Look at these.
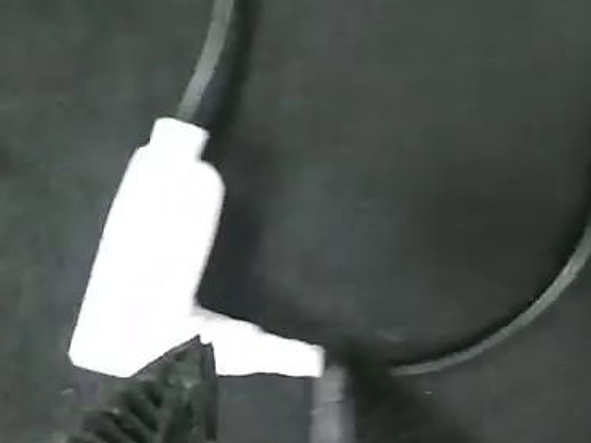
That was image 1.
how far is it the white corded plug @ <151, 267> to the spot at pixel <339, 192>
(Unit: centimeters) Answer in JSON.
{"result_cm": 5.3}

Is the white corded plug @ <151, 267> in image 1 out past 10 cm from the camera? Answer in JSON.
{"result": true}

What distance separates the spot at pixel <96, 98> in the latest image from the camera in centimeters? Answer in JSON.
{"result_cm": 17.2}

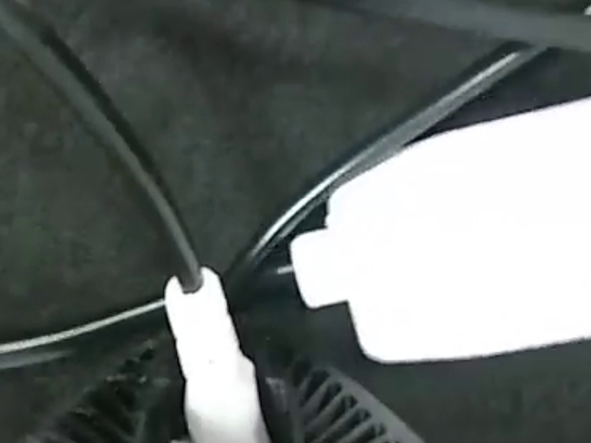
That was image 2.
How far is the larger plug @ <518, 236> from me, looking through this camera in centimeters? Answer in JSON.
{"result_cm": 10.5}

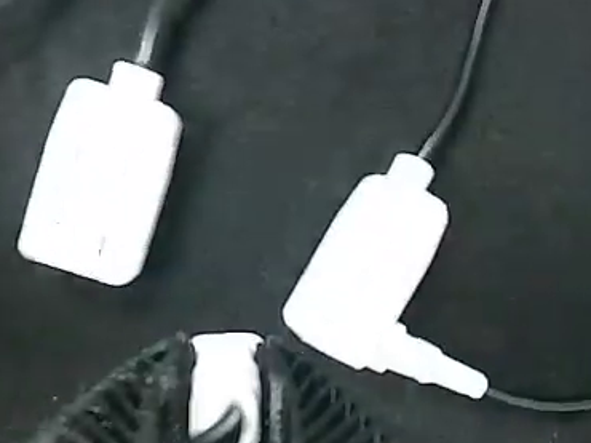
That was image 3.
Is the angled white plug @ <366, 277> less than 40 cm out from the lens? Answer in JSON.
{"result": true}

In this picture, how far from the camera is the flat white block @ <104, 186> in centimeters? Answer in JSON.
{"result_cm": 18.2}

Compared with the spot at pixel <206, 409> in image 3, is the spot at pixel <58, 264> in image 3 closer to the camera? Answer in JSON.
{"result": false}

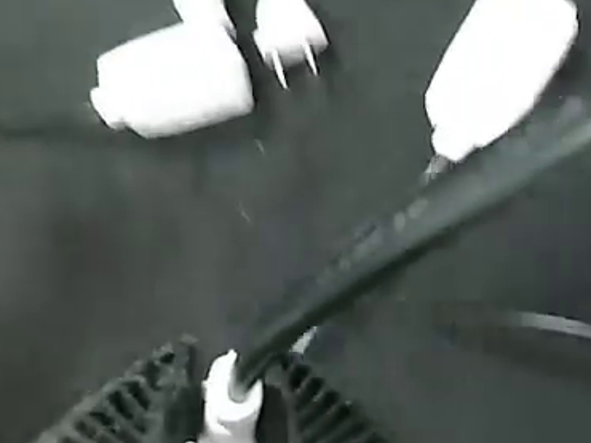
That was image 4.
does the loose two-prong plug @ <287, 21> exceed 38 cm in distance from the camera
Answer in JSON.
{"result": false}

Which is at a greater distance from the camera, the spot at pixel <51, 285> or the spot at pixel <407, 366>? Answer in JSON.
{"result": "spot at pixel <51, 285>"}

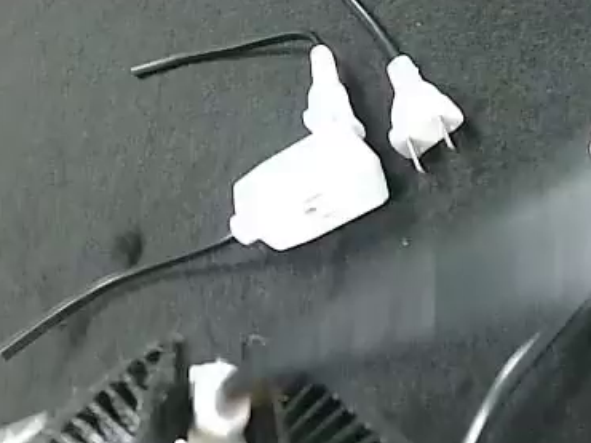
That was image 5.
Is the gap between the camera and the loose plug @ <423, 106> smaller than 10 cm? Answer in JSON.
{"result": false}

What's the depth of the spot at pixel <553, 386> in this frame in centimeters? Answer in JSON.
{"result_cm": 20.2}

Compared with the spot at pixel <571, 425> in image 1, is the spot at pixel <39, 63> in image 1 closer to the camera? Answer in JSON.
{"result": true}

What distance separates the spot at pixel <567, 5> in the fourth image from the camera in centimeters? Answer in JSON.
{"result_cm": 24.2}

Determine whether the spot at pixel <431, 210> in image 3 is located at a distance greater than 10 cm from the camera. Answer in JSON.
{"result": true}

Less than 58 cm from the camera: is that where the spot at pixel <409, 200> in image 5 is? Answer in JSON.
{"result": true}

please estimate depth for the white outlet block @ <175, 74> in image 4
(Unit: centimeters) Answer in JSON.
{"result_cm": 26.8}

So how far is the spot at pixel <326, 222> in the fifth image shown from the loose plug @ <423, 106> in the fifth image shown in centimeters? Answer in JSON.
{"result_cm": 5.1}

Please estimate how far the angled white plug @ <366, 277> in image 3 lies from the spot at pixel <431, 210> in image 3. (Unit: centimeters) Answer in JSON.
{"result_cm": 2.4}

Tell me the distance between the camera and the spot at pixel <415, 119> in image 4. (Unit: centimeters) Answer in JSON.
{"result_cm": 26.7}

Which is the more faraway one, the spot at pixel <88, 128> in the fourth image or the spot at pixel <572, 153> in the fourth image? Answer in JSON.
{"result": "spot at pixel <88, 128> in the fourth image"}

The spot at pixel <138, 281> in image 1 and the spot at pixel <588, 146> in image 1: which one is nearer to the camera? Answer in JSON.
{"result": "spot at pixel <138, 281> in image 1"}

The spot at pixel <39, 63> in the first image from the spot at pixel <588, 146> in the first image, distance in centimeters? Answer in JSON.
{"result_cm": 13.3}

